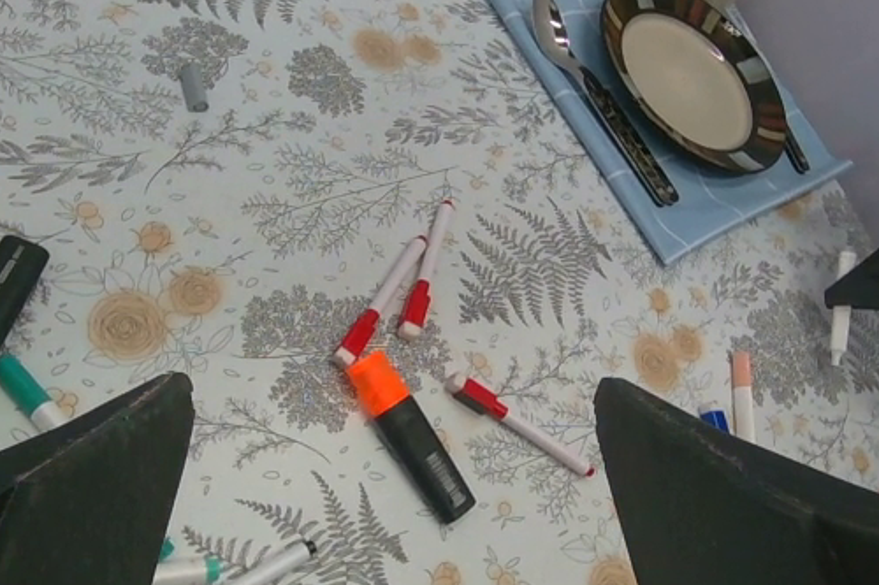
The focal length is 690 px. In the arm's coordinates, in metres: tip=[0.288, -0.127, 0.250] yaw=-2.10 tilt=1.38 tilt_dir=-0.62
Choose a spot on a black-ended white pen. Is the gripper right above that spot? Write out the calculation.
Black-ended white pen: pixel (282, 564)
Going straight down, the gripper lands at: (199, 546)
Gap right in the image ≈ 0.040 m
Gap up in the image ≈ -0.008 m
Image right, in the arm's axes = (cos(yaw), sin(yaw)) = (cos(-2.10), sin(-2.10)) = (-0.505, -0.863)
Image up, in the arm's axes = (-sin(yaw), cos(yaw)) = (0.863, -0.505)
Move = gap right × image right + gap up × image up = 0.040 × (-0.505, -0.863) + (-0.008) × (0.863, -0.505) = (-0.027, -0.030) m
Target = tip + move = (0.288, -0.127) + (-0.027, -0.030) = (0.261, -0.157) m
Distance to move = √((-0.027)² + (-0.030)²) = 0.040 m
Lined up (within 0.02 m)? 0.040 ≥ 0.02, so no
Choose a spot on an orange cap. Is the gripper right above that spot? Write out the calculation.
Orange cap: pixel (380, 385)
Going straight down, the gripper lands at: (199, 546)
Gap right in the image ≈ 0.085 m
Gap up in the image ≈ 0.090 m
Image right, in the arm's axes = (cos(yaw), sin(yaw)) = (cos(-2.10), sin(-2.10)) = (-0.505, -0.863)
Image up, in the arm's axes = (-sin(yaw), cos(yaw)) = (0.863, -0.505)
Move = gap right × image right + gap up × image up = 0.085 × (-0.505, -0.863) + 0.090 × (0.863, -0.505) = (0.035, -0.119) m
Target = tip + move = (0.288, -0.127) + (0.035, -0.119) = (0.323, -0.246) m
Distance to move = √(0.035² + (-0.119)²) = 0.124 m
Lined up (within 0.02 m)? 0.124 ≥ 0.02, so no
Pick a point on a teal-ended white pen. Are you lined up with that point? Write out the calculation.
Teal-ended white pen: pixel (13, 376)
Going straight down, the gripper lands at: (199, 546)
Gap right in the image ≈ -0.098 m
Gap up in the image ≈ 0.069 m
Image right, in the arm's axes = (cos(yaw), sin(yaw)) = (cos(-2.10), sin(-2.10)) = (-0.505, -0.863)
Image up, in the arm's axes = (-sin(yaw), cos(yaw)) = (0.863, -0.505)
Move = gap right × image right + gap up × image up = -0.098 × (-0.505, -0.863) + 0.069 × (0.863, -0.505) = (0.109, 0.050) m
Target = tip + move = (0.288, -0.127) + (0.109, 0.050) = (0.397, -0.077) m
Distance to move = √(0.109² + 0.050²) = 0.120 m
Lined up (within 0.02 m)? 0.120 ≥ 0.02, so no
